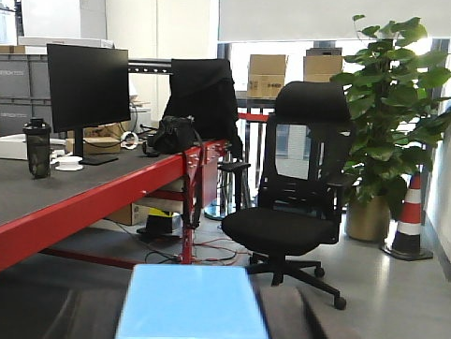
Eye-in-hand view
<question>Before I pick it up, is the cardboard box @ 267,66 wider than 0.14m? Return a boolean.</question>
<answer>true</answer>
<question>Do you think the monitor @ 88,76 or the cardboard box @ 267,66 is closer to the camera?</question>
<answer>the monitor</answer>
